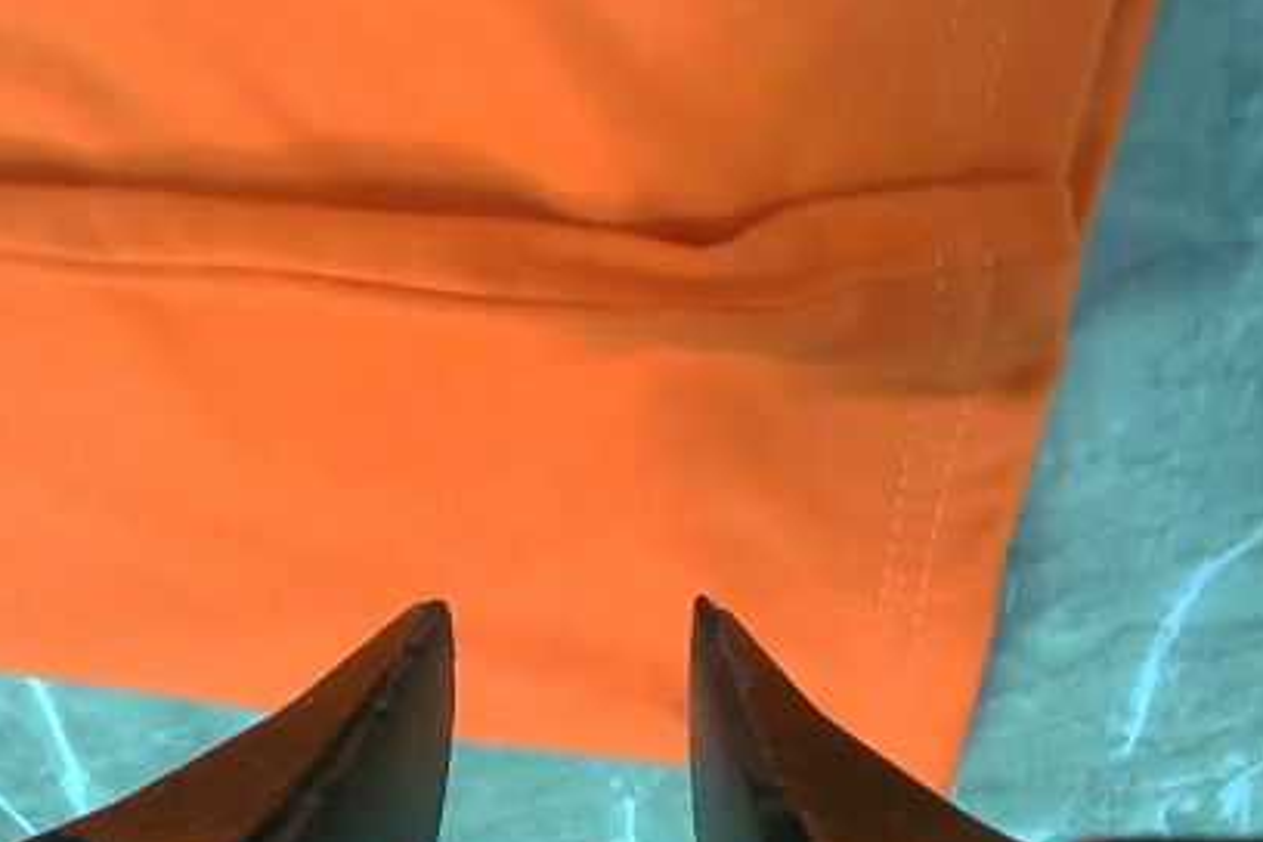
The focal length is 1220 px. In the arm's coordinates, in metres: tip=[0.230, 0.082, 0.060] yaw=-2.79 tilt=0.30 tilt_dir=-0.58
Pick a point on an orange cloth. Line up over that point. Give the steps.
Orange cloth: pixel (208, 208)
Where the gripper would land: (633, 421)
Error right in the image ≈ -0.062 m
Error up in the image ≈ 0.031 m
Image right, in the arm's axes = (cos(yaw), sin(yaw)) = (cos(-2.79), sin(-2.79)) = (-0.939, -0.344)
Image up, in the arm's axes = (-sin(yaw), cos(yaw)) = (0.344, -0.939)
Move = error right * image right + error up * image up = -0.062 * (-0.939, -0.344) + 0.031 * (0.344, -0.939) = (0.069, -0.008) m
Goal = tip + move = (0.230, 0.082) + (0.069, -0.008) = (0.299, 0.074) m
Length of the move = sqrt(0.069^2 + (-0.008)^2) = 0.069 m
Lined up already (within 0.02 m)? 0.069 >= 0.02, so no
